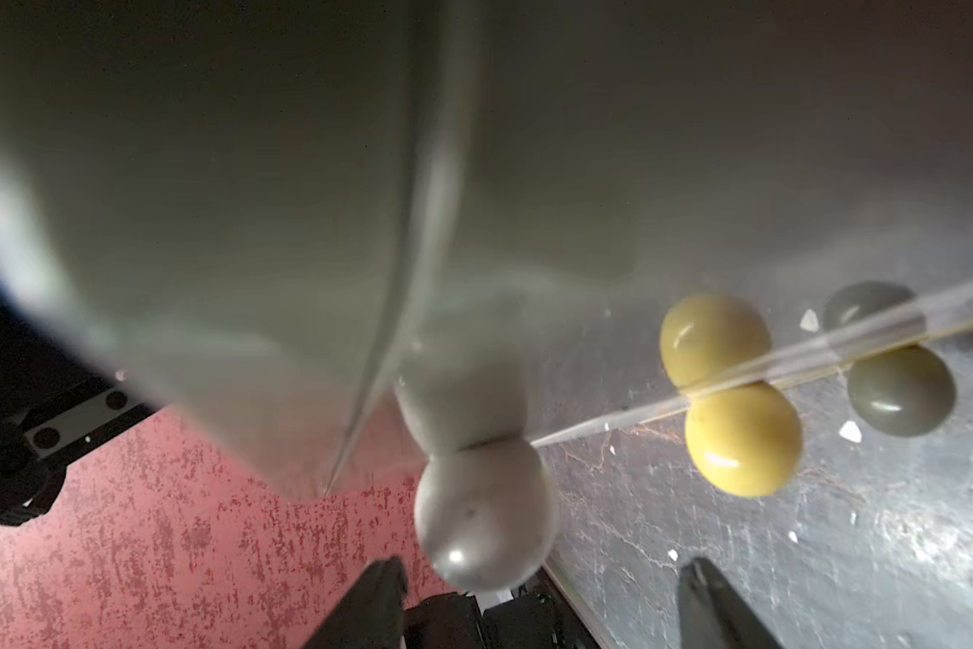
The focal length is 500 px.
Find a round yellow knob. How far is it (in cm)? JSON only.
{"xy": [743, 425], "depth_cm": 12.1}
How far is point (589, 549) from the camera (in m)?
0.426
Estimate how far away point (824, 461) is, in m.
0.223
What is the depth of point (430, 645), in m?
0.421
